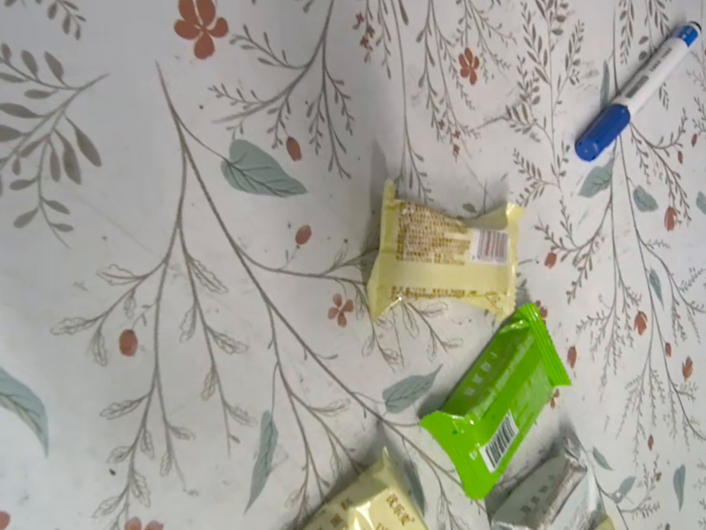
Measured along its longest side, the green packet near (494, 406) is about 8 centimetres.
The distance from the white packet near (550, 510) to the pale yellow packet near (443, 256) is 14 centimetres.
